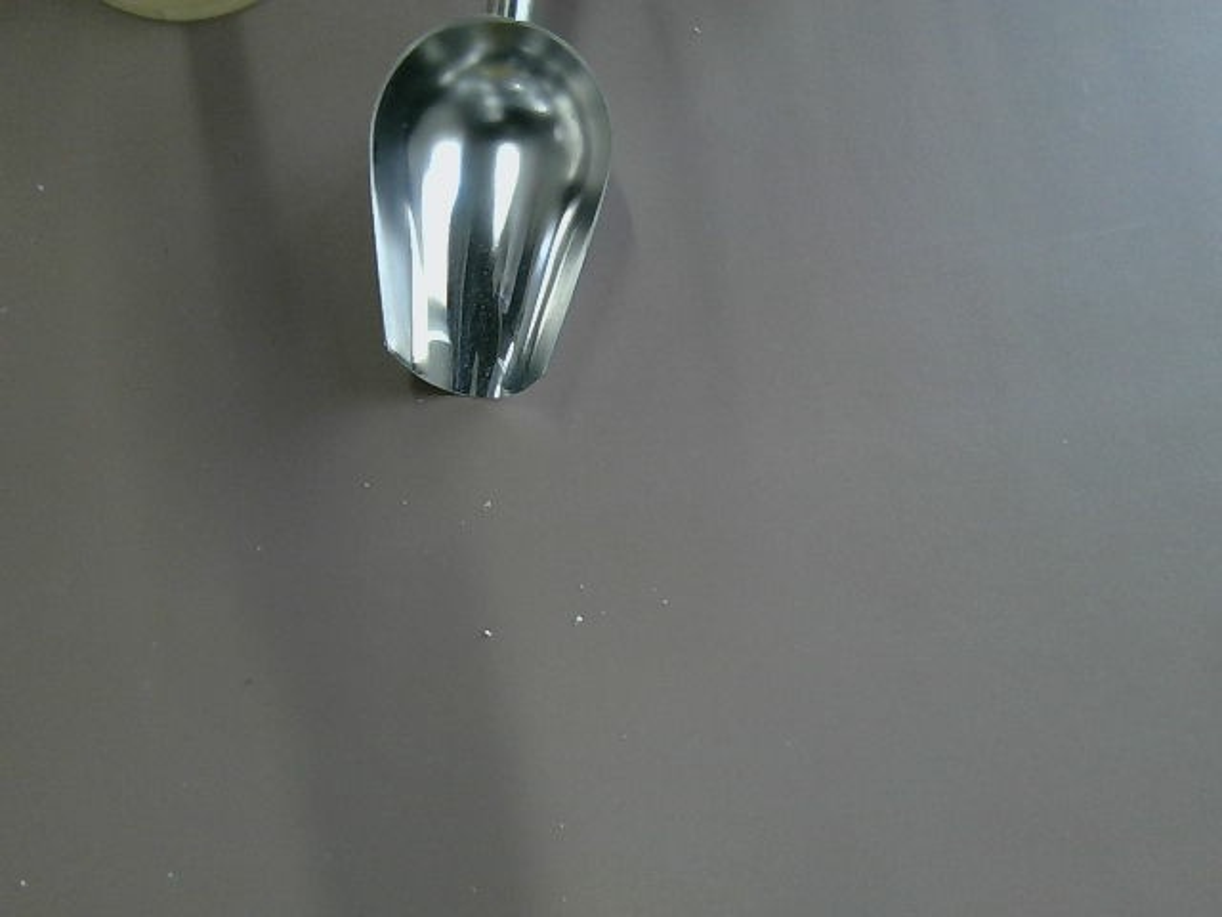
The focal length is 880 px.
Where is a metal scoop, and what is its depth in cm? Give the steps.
Location: (489, 138)
Edge pixels: (373, 198), (600, 198)
Apparent span = 600 − 373 = 227 px
Physical span ≈ 9.3 cm
Depth = focal length × physical span / apparent span = 880 × 9.3 / 227 = 36.1 cm
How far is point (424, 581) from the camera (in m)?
0.38
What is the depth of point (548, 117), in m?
0.36
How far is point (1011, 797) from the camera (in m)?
0.37
